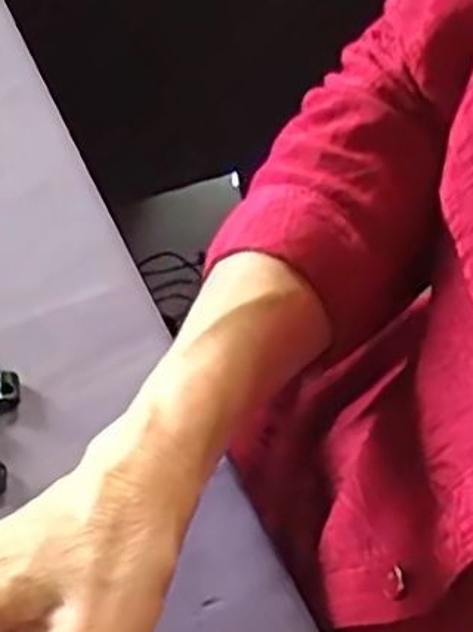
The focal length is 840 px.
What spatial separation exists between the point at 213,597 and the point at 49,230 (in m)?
0.20

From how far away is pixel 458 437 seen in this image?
0.952 ft

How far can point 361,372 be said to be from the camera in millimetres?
430

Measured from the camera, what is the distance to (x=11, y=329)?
370 millimetres

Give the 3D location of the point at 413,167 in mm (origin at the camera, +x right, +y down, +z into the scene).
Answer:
(62, -51, 335)

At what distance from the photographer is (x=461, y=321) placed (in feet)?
1.04

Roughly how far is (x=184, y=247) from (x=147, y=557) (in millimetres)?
871

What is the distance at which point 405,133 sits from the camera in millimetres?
336

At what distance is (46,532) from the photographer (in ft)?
0.74

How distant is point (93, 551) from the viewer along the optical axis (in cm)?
22.1

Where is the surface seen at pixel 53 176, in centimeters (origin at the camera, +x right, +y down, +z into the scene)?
(-9.1, -6.7, 43.0)

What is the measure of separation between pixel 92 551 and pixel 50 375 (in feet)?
0.49

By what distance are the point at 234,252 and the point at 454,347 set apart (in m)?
0.09

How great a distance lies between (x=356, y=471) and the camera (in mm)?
345

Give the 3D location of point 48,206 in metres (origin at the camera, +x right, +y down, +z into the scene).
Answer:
(-0.092, -0.052, 0.419)

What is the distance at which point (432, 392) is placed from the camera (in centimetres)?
30.8
